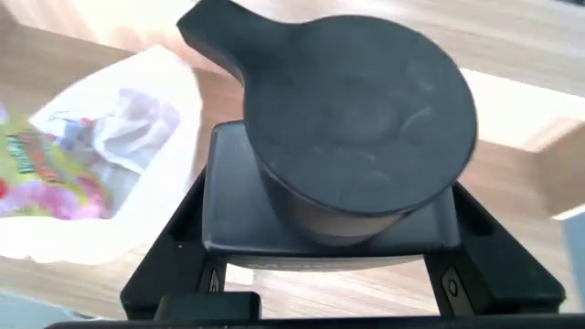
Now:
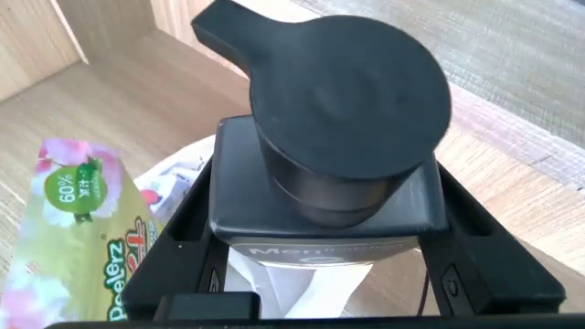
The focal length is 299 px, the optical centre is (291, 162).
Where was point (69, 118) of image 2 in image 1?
out of view
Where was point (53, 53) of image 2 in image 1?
out of view
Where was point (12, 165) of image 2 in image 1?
out of view
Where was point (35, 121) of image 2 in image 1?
out of view
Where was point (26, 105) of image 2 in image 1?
out of view
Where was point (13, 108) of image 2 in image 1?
out of view
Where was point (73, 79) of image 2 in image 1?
out of view
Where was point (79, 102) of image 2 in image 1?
out of view
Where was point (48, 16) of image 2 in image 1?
out of view
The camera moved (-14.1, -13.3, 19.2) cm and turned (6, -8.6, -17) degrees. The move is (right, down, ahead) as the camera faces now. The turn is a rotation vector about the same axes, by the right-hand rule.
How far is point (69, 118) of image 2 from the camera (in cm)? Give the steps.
Match in image 1: out of view, so can't triangulate
Depth by eye ≈ 40.0 cm
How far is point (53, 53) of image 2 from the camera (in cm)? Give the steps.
Match in image 1: out of view, so can't triangulate
Depth by eye ≈ 44.4 cm
